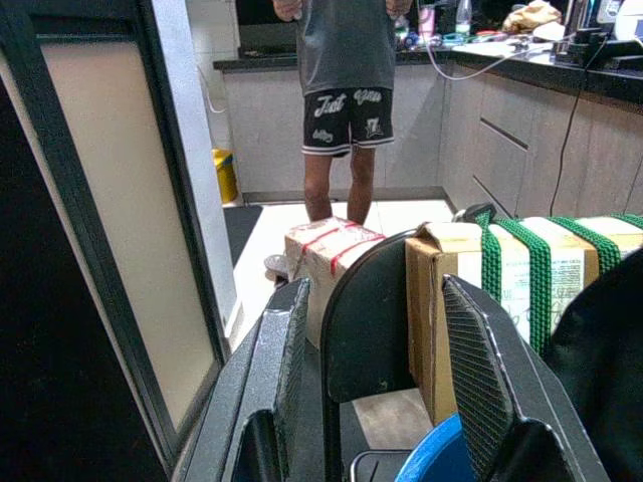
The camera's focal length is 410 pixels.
(1) The spot at (413, 336) — depth? Report lengths in cm.
Solution: 39cm
(2) Need depth of the spot at (395, 338) from the camera. Report lengths in cm.
Solution: 43cm
(3) Estimate the camera's range to the spot at (328, 242). Report lengths in cm.
Solution: 106cm
